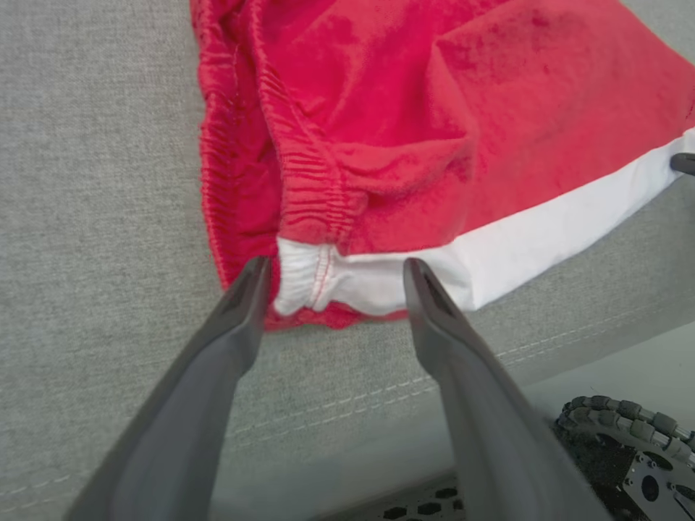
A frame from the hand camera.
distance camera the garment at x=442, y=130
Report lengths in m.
0.129 m

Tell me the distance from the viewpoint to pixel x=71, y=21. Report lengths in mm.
119 mm

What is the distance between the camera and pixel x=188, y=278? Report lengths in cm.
12.0 cm

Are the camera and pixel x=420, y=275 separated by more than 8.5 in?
No

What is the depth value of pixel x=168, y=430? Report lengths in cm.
6.0 cm

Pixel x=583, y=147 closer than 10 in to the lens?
Yes

